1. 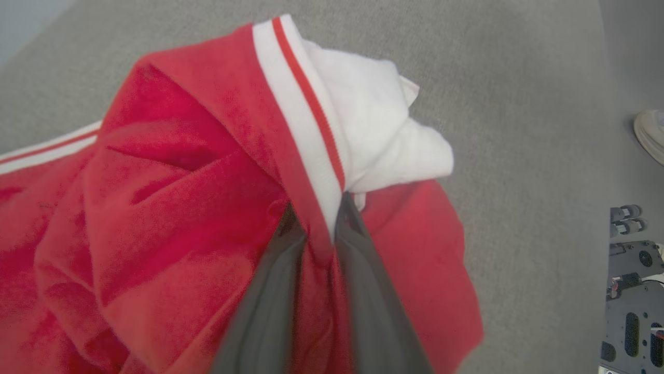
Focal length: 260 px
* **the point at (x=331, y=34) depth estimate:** 19.7cm.
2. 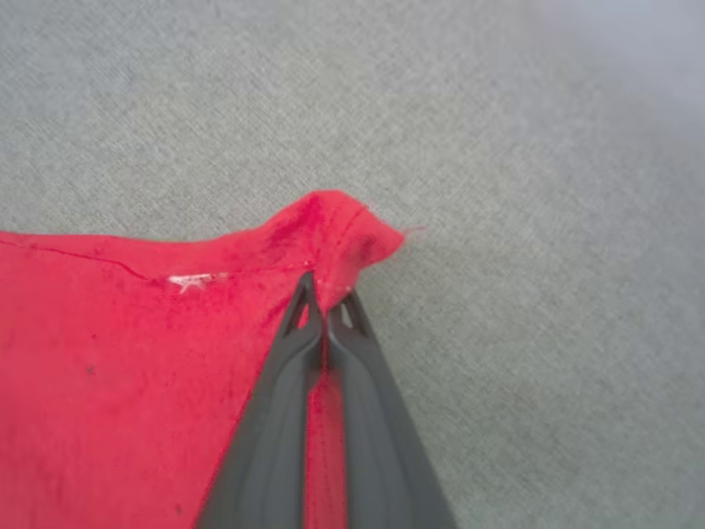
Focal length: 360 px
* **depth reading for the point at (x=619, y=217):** 18.8cm.
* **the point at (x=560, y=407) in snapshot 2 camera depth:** 16.4cm.
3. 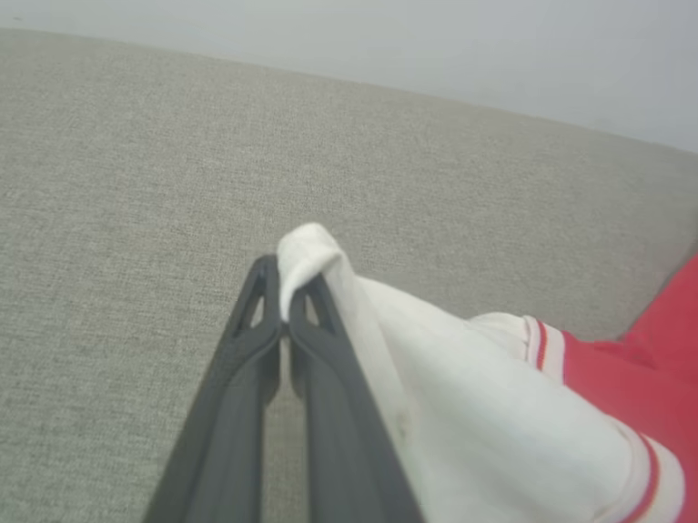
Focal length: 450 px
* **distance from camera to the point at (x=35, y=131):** 24.5cm.
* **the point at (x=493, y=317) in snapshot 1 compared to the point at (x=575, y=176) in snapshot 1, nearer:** The point at (x=493, y=317) in snapshot 1.
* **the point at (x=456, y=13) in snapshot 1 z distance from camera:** 22.6cm.
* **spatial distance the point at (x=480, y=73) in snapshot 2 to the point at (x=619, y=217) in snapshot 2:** 10.2cm.
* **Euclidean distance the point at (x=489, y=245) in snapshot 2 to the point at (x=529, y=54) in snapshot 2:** 11.7cm.
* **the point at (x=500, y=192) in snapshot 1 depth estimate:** 16.5cm.
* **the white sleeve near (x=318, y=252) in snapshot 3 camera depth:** 9.0cm.
